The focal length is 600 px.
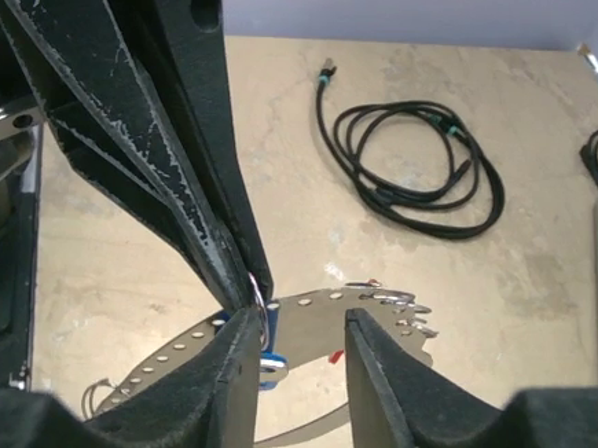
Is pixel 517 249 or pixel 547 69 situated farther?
pixel 547 69

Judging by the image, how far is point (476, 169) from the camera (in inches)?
25.41

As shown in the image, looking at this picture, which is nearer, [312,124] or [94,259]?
[94,259]

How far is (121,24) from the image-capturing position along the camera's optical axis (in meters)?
0.14

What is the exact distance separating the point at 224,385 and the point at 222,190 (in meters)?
0.07

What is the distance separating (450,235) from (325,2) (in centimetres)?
33.3

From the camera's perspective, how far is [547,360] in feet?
1.75

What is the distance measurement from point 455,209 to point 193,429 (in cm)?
57.1

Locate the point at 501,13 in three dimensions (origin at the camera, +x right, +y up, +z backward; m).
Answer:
(0.276, 0.288, -0.794)

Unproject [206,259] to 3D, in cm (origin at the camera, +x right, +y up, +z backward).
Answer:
(-2.4, -0.9, -15.6)

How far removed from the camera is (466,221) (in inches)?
23.86

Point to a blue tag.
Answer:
(270, 363)

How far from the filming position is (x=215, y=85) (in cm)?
14.7

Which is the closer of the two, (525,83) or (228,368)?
(228,368)

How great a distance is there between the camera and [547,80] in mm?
785

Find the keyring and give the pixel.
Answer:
(382, 307)

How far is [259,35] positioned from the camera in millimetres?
734

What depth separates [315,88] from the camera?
0.67 metres

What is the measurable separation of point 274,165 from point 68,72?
46.7 cm
